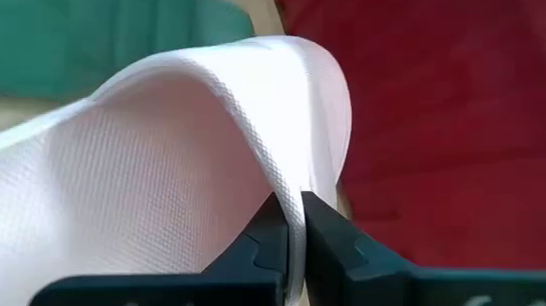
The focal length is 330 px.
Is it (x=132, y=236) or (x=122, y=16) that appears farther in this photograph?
(x=122, y=16)

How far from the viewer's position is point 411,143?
220 millimetres

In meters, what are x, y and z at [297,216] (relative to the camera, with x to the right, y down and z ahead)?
(0.006, 0.016, 0.081)

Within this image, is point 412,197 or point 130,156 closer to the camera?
point 130,156

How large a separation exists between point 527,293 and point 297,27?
0.288m

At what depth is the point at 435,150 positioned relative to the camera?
206 mm

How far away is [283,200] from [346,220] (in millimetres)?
17

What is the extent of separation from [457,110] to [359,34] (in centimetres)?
8.9

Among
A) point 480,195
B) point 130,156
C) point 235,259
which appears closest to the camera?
point 235,259

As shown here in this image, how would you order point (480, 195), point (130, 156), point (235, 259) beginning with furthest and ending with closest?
point (480, 195) → point (130, 156) → point (235, 259)

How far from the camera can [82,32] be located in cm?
22.6

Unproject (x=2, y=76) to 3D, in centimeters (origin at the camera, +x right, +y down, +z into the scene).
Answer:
(-16.9, -4.8, 19.5)

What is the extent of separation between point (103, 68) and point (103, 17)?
0.040 meters

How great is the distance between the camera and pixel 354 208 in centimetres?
28.9

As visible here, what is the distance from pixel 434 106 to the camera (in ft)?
0.657

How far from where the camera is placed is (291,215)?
8.2 centimetres

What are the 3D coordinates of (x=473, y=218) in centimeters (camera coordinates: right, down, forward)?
(11.8, 3.9, 19.4)

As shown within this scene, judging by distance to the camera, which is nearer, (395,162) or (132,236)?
(132,236)

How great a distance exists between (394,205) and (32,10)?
0.937 ft

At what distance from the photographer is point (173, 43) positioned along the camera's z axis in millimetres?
254

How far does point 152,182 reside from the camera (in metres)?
0.136

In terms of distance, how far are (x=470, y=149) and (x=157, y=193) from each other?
0.559 ft

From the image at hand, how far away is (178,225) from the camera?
139mm
